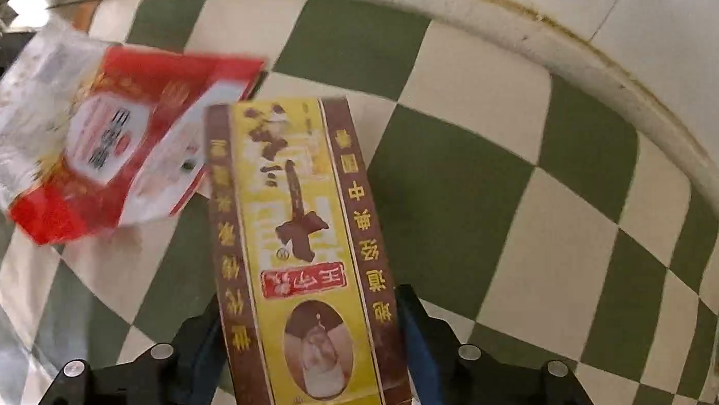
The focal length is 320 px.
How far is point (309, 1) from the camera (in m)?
0.171
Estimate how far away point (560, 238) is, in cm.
12.4
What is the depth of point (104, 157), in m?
0.165
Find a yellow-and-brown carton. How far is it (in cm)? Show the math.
Location: (307, 270)
Opposite edges: (219, 304), (392, 277)
Size in the image = √((392 - 219)² + (304 - 277)²) = 175 px
True size ≈ 5.6 cm
Distance = focal length × true size / size in the image = 320 × 5.6 / 175 = 10.2 cm
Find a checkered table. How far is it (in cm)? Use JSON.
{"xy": [497, 229], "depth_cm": 12.9}
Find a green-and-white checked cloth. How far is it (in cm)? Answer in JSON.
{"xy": [497, 178], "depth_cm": 13.4}
